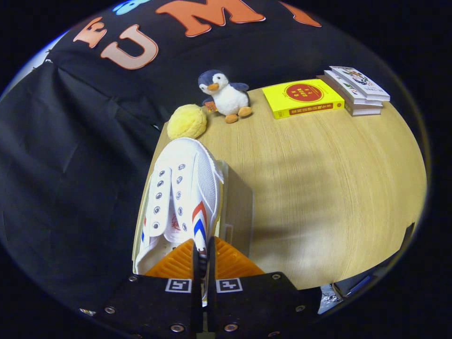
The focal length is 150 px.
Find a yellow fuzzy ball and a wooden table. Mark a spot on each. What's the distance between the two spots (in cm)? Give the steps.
Yellow fuzzy ball: at (187, 121), depth ≈ 50.0 cm
Wooden table: at (320, 188), depth ≈ 27.5 cm
Gap across the image ≈ 40.3 cm
Depth gap = 50.0 - 27.5 = 22.5 cm
Distance = √(gap across the image² + depth gap²) = √(40.3² + 22.5²) = 46.2 cm
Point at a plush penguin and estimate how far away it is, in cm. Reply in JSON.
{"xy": [227, 96], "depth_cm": 44.2}
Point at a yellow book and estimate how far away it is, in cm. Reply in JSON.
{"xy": [302, 98], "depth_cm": 35.5}
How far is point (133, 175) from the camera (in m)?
0.953
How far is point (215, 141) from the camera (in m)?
0.519
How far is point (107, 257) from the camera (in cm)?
65.5
